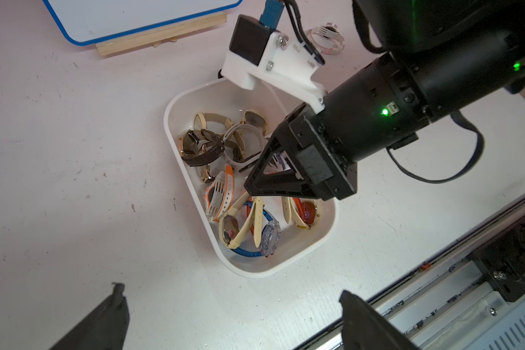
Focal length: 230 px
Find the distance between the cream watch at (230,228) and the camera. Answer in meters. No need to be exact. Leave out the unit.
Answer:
0.31
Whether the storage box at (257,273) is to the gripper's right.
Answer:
Yes.
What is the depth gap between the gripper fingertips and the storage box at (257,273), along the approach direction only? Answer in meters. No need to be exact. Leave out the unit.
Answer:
0.12
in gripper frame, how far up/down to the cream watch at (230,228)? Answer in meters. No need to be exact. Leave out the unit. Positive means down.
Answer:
0.11
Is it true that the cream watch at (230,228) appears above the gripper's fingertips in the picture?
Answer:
Yes.
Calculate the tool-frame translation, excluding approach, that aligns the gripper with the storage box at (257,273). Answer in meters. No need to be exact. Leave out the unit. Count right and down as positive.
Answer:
(0.03, 0.11)
